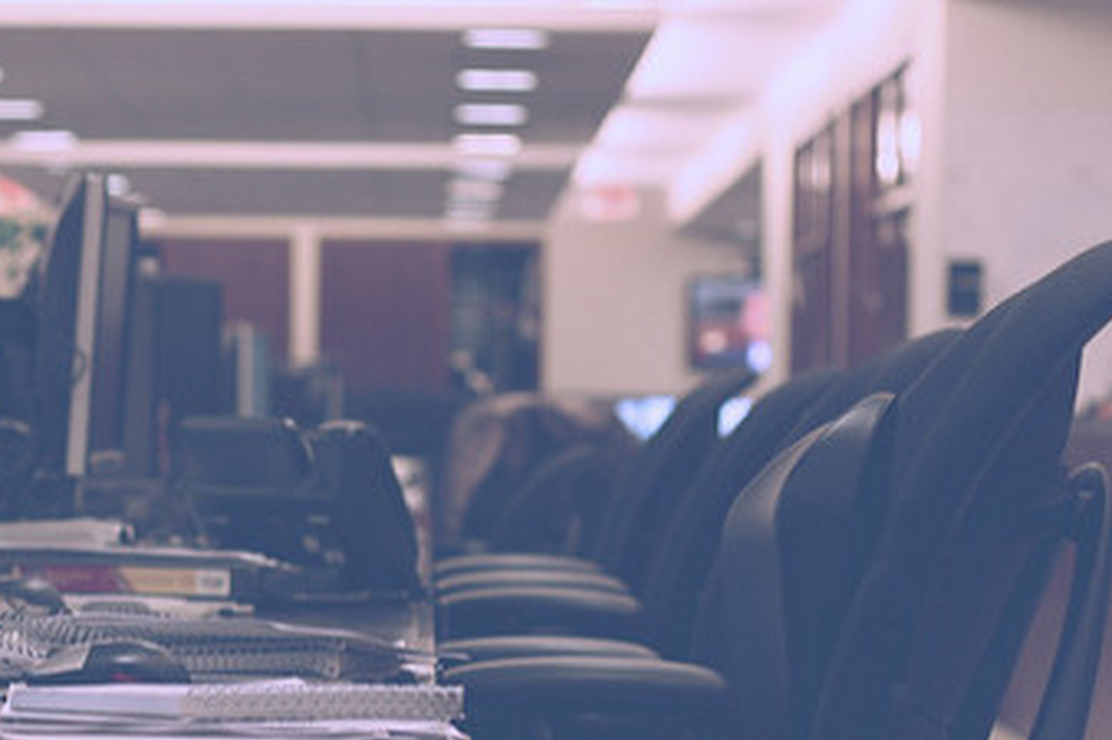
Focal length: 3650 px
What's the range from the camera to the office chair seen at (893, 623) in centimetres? around 209cm
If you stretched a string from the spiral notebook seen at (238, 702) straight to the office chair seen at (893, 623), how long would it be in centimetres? around 40cm
